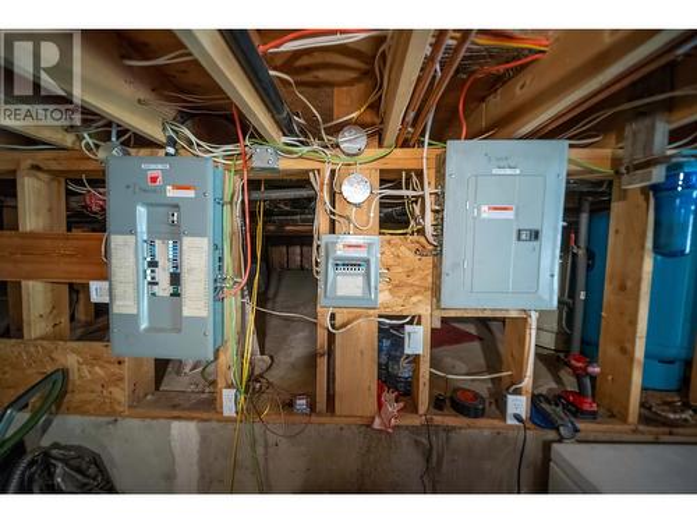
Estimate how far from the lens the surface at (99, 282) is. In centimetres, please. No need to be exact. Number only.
157

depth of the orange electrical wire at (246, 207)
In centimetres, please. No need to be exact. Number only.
140

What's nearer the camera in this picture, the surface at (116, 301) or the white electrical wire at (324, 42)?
white electrical wire at (324, 42)

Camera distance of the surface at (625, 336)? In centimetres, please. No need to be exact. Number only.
159

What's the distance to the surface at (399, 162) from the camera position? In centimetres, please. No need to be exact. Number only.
152

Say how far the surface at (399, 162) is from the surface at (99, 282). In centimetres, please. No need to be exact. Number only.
155

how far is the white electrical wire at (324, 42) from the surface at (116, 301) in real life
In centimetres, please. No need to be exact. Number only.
130

